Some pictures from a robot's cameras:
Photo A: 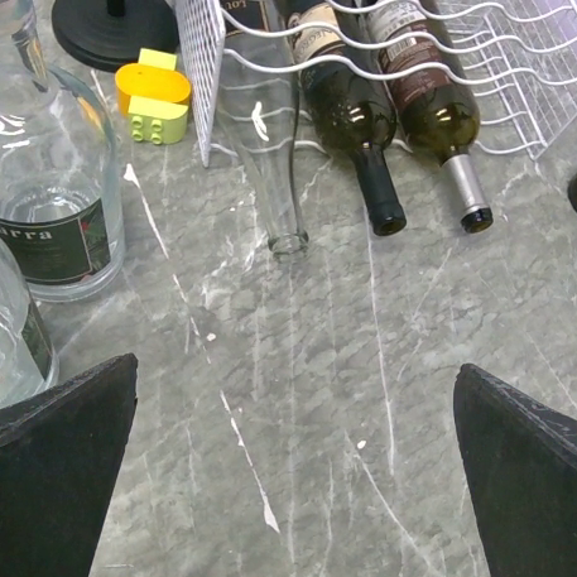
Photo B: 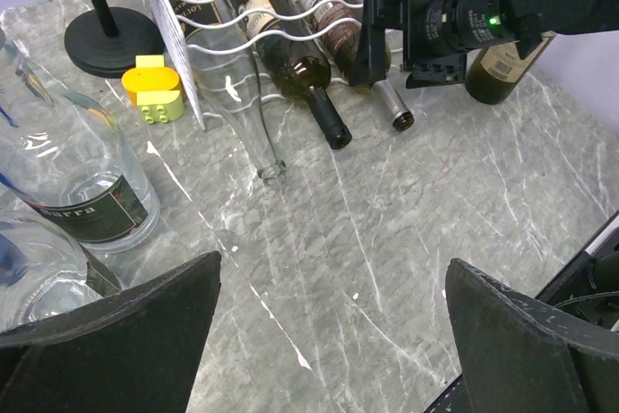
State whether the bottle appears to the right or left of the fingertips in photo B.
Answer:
Left.
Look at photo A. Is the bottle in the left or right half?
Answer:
Left.
